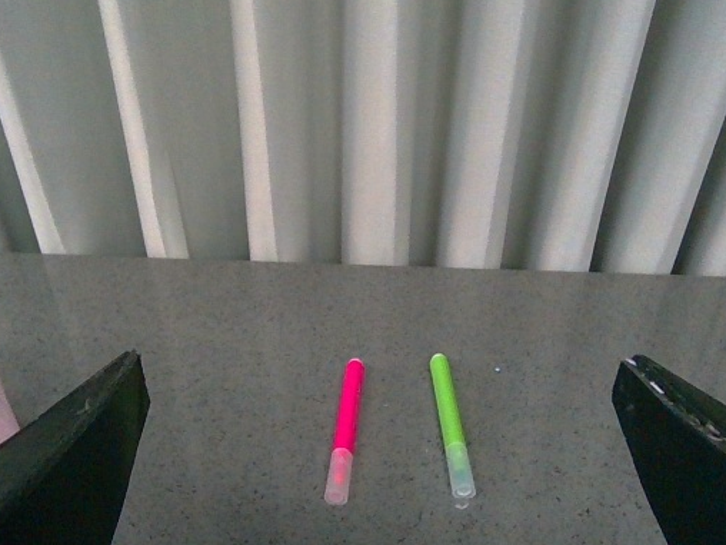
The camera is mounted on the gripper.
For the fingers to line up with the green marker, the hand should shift 8.5 centimetres to the right.
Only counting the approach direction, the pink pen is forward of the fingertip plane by 25.5 centimetres.
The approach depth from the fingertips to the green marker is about 21.2 centimetres.
